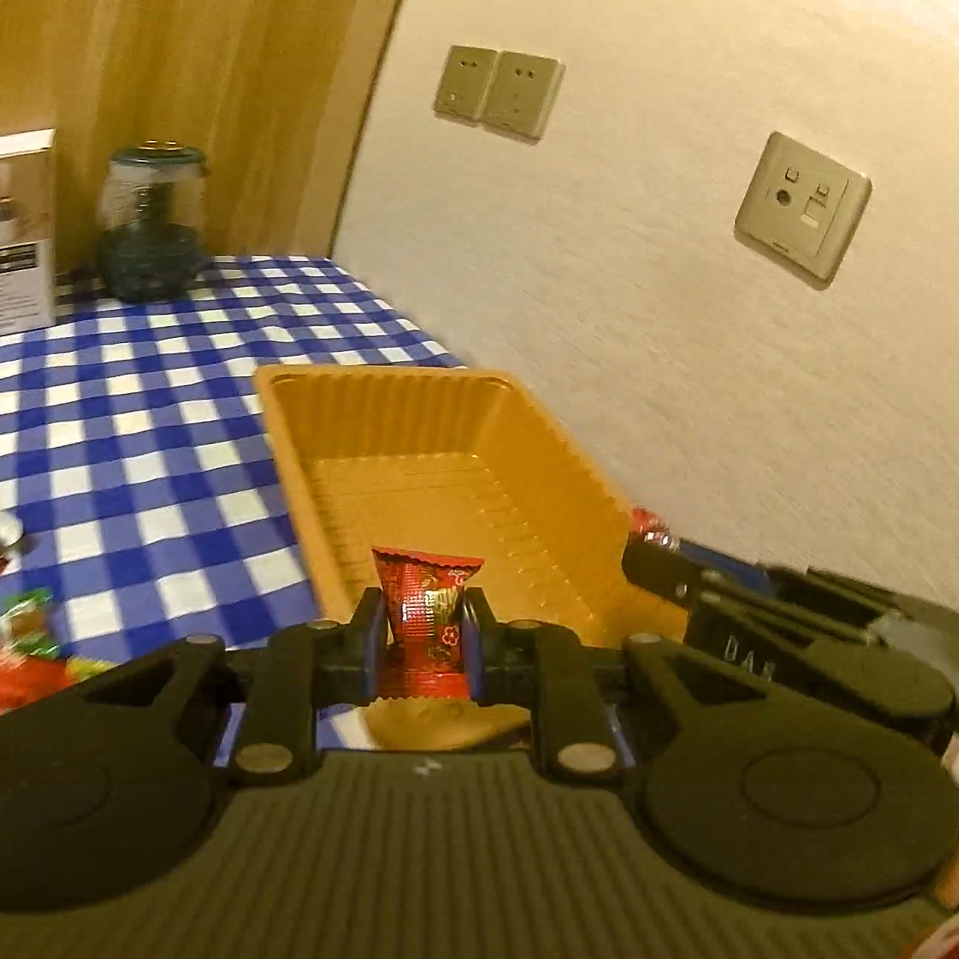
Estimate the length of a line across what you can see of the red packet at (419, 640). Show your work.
True span ≈ 4.0 cm
Endpoints: (414, 695), (428, 553)
Apparent span = sqrt((428 - 414)^2 + (695 - 553)^2) = 143 px
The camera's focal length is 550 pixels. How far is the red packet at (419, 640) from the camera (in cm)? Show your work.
Distance = focal length * true span / apparent span = 550 * 4.0 / 143 = 15.4 cm
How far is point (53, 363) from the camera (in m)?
0.398
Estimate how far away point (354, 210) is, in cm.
69.4
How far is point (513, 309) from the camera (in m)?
0.518
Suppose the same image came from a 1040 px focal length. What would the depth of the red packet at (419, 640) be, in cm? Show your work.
Distance = focal length * true span / apparent span = 1040 * 4.0 / 143 = 29.1 cm
